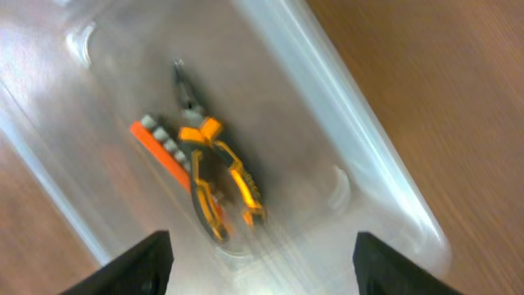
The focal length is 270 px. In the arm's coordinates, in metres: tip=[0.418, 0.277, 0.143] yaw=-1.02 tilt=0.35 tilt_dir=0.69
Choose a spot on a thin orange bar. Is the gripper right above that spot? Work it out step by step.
Thin orange bar: at (139, 131)
Where the gripper would land: (268, 169)
Gap right in the picture ≈ -0.120 m
Gap up in the picture ≈ 0.035 m
Picture right, in the arm's axes = (cos(yaw), sin(yaw)) = (cos(-1.02), sin(-1.02)) = (0.523, -0.852)
Picture up, in the arm's axes = (-sin(yaw), cos(yaw)) = (0.852, 0.523)
Move = gap right * picture right + gap up * picture up = -0.120 * (0.523, -0.852) + 0.035 * (0.852, 0.523) = (-0.033, 0.121) m
Goal = tip + move = (0.418, 0.277) + (-0.033, 0.121) = (0.385, 0.398) m
Length of the move = sqrt((-0.033)^2 + 0.121^2) = 0.125 m
Lined up (within 0.02 m)? 0.125 >= 0.02, so no
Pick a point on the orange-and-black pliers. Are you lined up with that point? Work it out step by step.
Orange-and-black pliers: at (182, 152)
Where the gripper would land: (268, 169)
Gap right in the picture ≈ -0.077 m
Gap up in the picture ≈ 0.017 m
Picture right, in the arm's axes = (cos(yaw), sin(yaw)) = (cos(-1.02), sin(-1.02)) = (0.523, -0.852)
Picture up, in the arm's axes = (-sin(yaw), cos(yaw)) = (0.852, 0.523)
Move = gap right * picture right + gap up * picture up = -0.077 * (0.523, -0.852) + 0.017 * (0.852, 0.523) = (-0.026, 0.074) m
Goal = tip + move = (0.418, 0.277) + (-0.026, 0.074) = (0.392, 0.351) m
Length of the move = sqrt((-0.026)^2 + 0.074^2) = 0.078 m
Lined up (within 0.02 m)? 0.078 >= 0.02, so no
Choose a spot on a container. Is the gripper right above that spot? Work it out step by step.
Container: at (251, 45)
Where the gripper would land: (268, 169)
Gap right in the picture ≈ -0.018 m
Gap up in the picture ≈ 0.116 m
Picture right, in the arm's axes = (cos(yaw), sin(yaw)) = (cos(-1.02), sin(-1.02)) = (0.523, -0.852)
Picture up, in the arm's axes = (-sin(yaw), cos(yaw)) = (0.852, 0.523)
Move = gap right * picture right + gap up * picture up = -0.018 * (0.523, -0.852) + 0.116 * (0.852, 0.523) = (0.089, 0.076) m
Goal = tip + move = (0.418, 0.277) + (0.089, 0.076) = (0.507, 0.353) m
Length of the move = sqrt(0.089^2 + 0.076^2) = 0.117 m
Lined up (within 0.02 m)? 0.117 >= 0.02, so no
